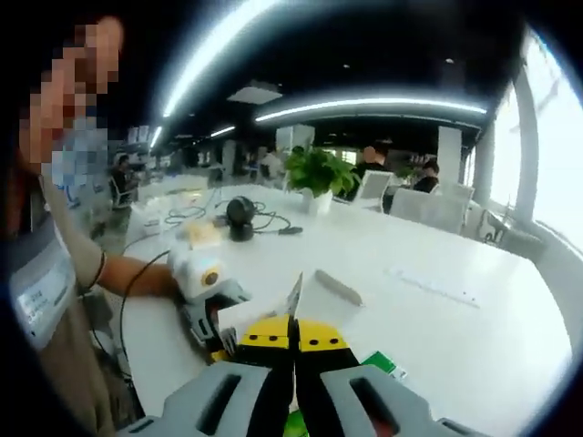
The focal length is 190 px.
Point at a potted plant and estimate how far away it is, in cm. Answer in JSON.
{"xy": [316, 173], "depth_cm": 81.2}
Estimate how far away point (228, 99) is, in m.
3.22
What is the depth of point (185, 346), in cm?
21.4
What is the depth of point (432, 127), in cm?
335.4
